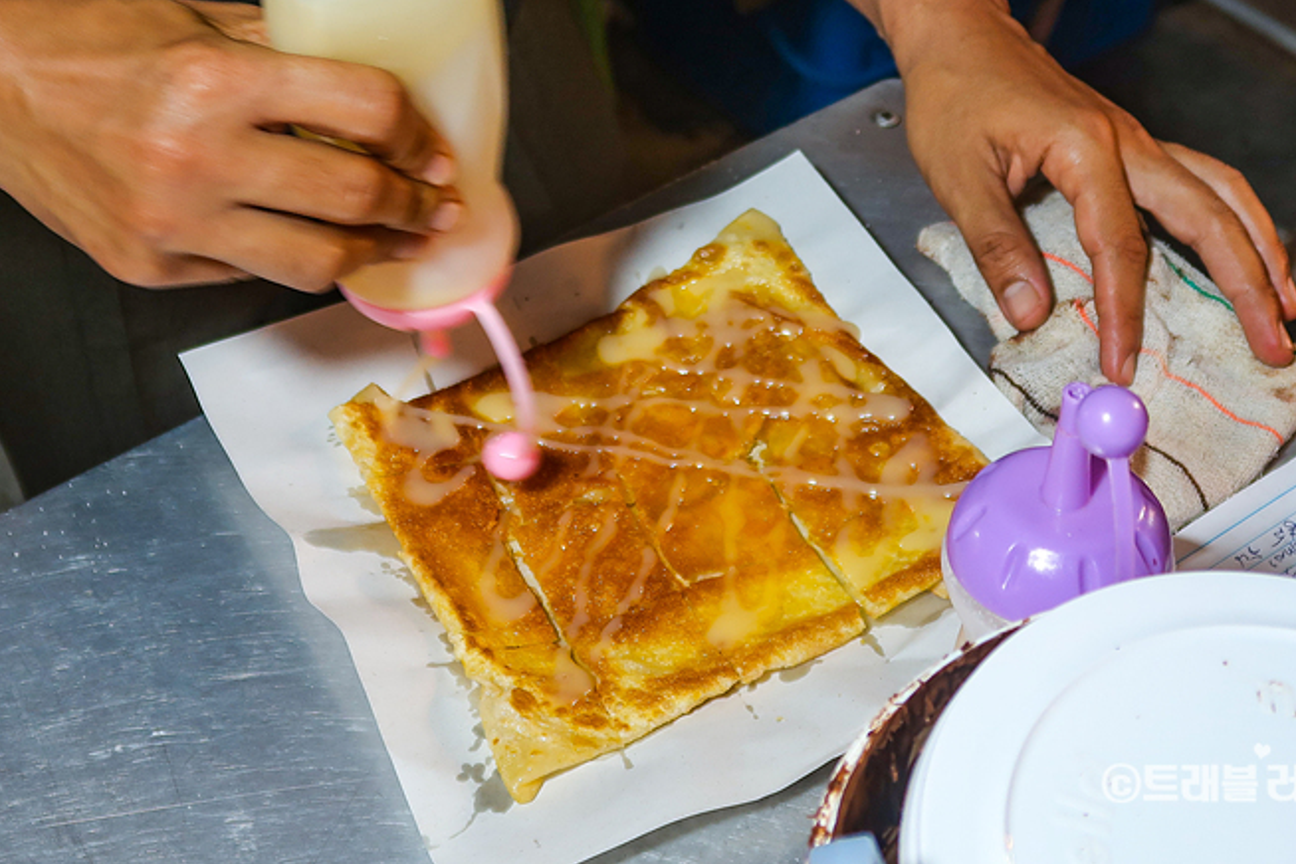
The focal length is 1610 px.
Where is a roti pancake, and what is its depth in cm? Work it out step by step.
Location: (666, 504)
Opposite edges: (434, 611), (910, 391)
Size in the image = sqrt((910 - 434)**2 + (611 - 391)**2) = 524 px
Physical size ~ 19.4 cm
Depth = focal length * physical size / size in the image = 1610 * 19.4 / 524 = 59.6 cm
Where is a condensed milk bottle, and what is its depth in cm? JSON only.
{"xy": [434, 36], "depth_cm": 45.8}
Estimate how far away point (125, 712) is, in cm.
54.1
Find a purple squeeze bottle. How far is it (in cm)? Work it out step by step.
Location: (1057, 518)
Opposite edges: (962, 629), (1146, 409)
Size in the image = sqrt((1146 - 962)**2 + (629 - 409)**2) = 287 px
Physical size ~ 7.9 cm
Depth = focal length * physical size / size in the image = 1610 * 7.9 / 287 = 44.3 cm
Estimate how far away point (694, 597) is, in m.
0.57
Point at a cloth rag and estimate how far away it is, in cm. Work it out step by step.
Location: (1172, 367)
Opposite edges: (922, 232), (1283, 442)
Size in the image = sqrt((1283 - 922)**2 + (442 - 232)**2) = 418 px
Physical size ~ 15.7 cm
Depth = focal length * physical size / size in the image = 1610 * 15.7 / 418 = 60.5 cm
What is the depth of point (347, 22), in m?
0.44
